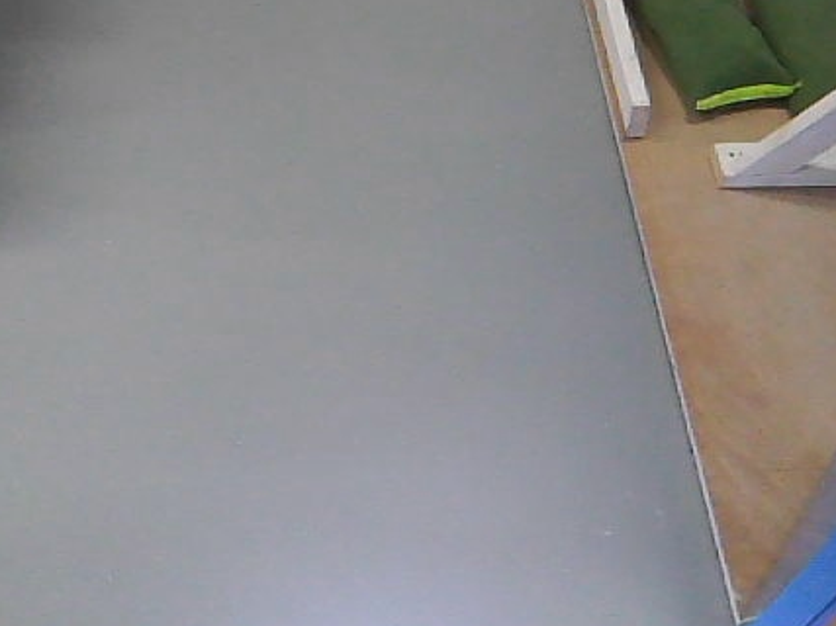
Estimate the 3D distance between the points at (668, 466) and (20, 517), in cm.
90.9
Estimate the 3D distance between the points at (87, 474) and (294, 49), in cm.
92.2
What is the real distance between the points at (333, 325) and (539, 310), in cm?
32.7
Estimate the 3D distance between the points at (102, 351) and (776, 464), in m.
1.01
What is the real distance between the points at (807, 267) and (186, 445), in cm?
102.5
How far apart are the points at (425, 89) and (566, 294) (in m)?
0.53
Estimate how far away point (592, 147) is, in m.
1.75
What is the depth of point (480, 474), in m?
1.36
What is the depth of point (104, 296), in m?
1.56
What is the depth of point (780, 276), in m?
1.57
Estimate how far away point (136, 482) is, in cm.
136.2
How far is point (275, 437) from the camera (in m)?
1.40
